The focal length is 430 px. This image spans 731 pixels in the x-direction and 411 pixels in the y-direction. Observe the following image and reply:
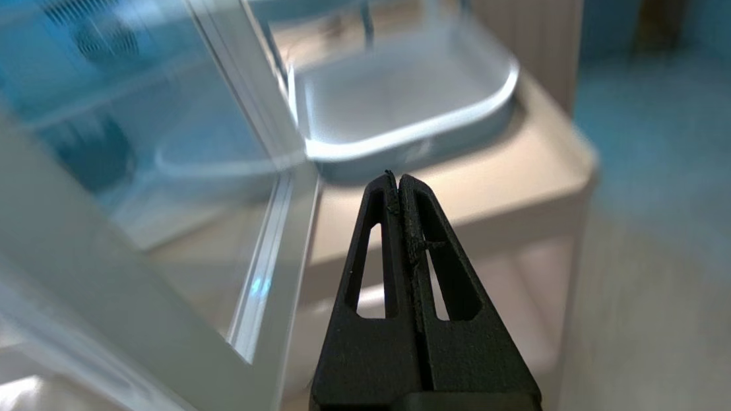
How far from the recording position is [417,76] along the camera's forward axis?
78.6cm

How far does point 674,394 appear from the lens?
112.8 cm

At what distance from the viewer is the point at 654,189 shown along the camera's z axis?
1.567 meters

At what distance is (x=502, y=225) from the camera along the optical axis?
1.778 ft

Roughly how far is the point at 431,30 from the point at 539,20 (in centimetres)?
41.9

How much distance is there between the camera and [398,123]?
0.706m

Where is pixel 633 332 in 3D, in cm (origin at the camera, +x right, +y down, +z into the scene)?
(78.2, 37.2, 125.2)

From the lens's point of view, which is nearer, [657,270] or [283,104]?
[283,104]

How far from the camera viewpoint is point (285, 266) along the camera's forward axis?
1.544 feet

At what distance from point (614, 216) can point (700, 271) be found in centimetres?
30.0

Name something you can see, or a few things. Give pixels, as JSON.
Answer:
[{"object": "white tray", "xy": [413, 125]}]

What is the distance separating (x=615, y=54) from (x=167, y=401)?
2.476m

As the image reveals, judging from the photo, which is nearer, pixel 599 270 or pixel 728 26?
pixel 599 270

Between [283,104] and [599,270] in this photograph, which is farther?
[599,270]

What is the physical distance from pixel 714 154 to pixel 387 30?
1.454 m

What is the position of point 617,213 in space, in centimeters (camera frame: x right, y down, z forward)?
(89.3, 2.8, 153.4)

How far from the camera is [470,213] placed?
534 mm

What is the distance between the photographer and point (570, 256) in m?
0.625
